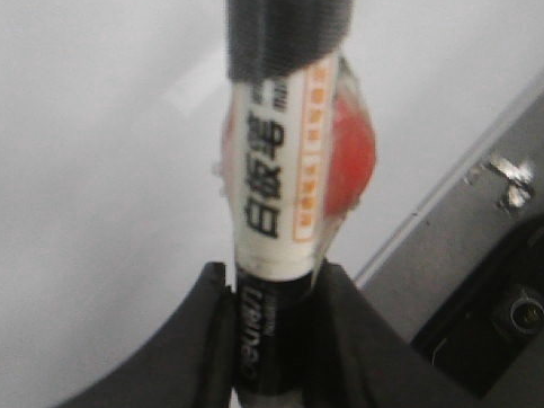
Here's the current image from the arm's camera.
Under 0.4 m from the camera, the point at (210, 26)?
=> yep
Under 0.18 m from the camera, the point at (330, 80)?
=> yep
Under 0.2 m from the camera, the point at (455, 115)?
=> nope
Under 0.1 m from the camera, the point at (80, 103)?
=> nope
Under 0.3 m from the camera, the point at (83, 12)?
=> yep
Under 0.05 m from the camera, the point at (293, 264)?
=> nope
